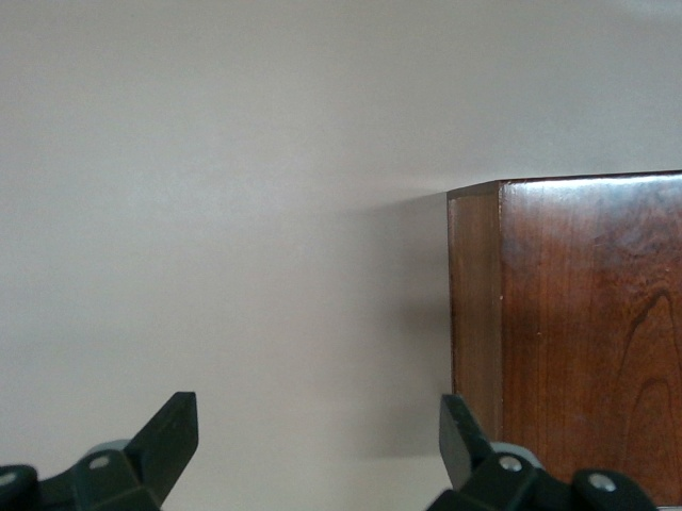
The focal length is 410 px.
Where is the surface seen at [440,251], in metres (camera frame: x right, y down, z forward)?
(0.141, -0.012, 0.607)

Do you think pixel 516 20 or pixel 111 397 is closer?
pixel 516 20

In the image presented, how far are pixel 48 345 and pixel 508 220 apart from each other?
0.674 m

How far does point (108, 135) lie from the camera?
591 mm

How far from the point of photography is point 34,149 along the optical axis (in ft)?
1.950

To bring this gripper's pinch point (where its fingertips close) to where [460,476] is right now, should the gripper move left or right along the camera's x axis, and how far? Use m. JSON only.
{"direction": "right", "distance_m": 0.047}

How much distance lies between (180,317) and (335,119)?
37.1cm

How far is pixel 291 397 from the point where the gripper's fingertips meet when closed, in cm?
49.6

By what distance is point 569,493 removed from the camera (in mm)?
99

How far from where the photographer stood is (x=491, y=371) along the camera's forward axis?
43.7 cm

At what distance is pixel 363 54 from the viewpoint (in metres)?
0.576

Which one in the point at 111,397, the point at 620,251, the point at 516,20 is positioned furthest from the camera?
the point at 111,397

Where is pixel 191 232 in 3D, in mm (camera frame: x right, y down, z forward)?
(-225, -40, 606)

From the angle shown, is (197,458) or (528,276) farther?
(197,458)

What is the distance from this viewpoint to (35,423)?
2.097ft

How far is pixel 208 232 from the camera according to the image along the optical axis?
0.606 metres

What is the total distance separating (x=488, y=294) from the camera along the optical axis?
43.7 cm

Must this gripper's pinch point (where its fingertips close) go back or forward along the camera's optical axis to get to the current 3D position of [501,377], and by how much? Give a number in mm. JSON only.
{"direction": "forward", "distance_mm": 246}

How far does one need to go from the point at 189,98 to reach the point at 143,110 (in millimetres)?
69

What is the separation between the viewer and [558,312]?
1.314 feet

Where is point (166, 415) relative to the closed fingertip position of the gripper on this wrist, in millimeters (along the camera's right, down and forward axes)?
(-46, -13, -35)

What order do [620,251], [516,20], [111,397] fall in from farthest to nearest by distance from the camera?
[111,397] > [516,20] > [620,251]

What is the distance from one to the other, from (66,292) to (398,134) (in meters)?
0.546

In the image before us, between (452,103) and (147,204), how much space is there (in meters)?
0.464

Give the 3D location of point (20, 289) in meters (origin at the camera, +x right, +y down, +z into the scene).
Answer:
(-0.488, 0.044, 0.617)

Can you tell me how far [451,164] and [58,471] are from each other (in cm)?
76.8
